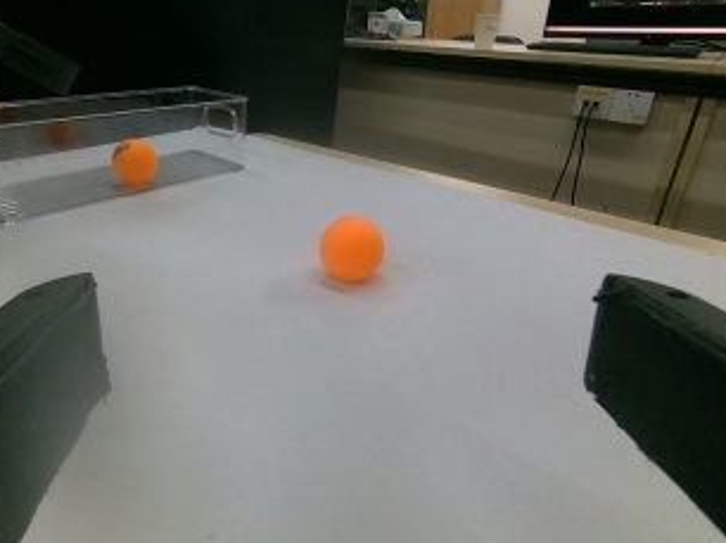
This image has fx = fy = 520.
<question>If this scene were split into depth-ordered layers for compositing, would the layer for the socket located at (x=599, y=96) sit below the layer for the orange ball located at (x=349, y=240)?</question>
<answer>yes</answer>
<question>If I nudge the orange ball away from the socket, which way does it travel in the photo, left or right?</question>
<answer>left</answer>
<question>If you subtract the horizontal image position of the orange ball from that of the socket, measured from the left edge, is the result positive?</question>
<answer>yes</answer>
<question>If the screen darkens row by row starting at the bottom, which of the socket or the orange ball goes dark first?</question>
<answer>the orange ball</answer>
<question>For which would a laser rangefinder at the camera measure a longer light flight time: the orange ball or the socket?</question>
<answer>the socket</answer>
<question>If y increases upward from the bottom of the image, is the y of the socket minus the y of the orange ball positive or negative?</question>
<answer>positive</answer>
